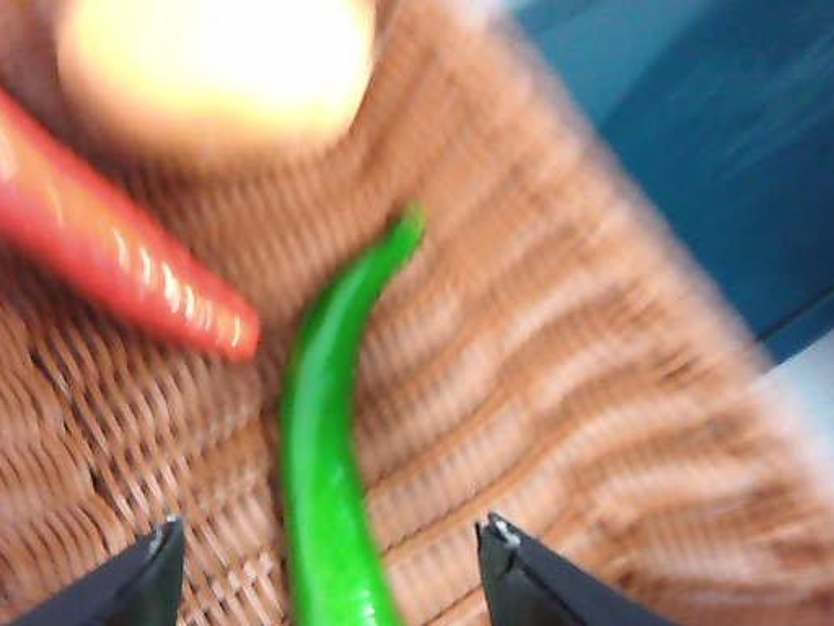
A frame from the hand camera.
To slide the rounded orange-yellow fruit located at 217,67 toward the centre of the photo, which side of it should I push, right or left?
Left

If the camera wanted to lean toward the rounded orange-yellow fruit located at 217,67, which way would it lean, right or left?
Left

